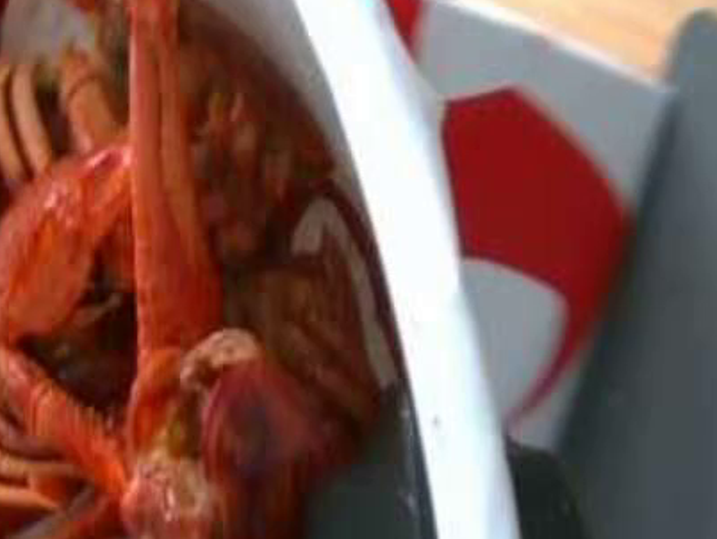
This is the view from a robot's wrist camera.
The surface at 703,156 is how far from the surface at 510,79?
[1] 9 cm
[2] 15 cm
[1]
From where this photo was taken, how far away is the surface at 525,56?
[1] 40 cm
[2] 26 cm
[1]
What distance is the surface at 703,156 from the camera at?
[1] 8 cm
[2] 18 cm
[3] 4 cm
[4] 38 cm
[4]
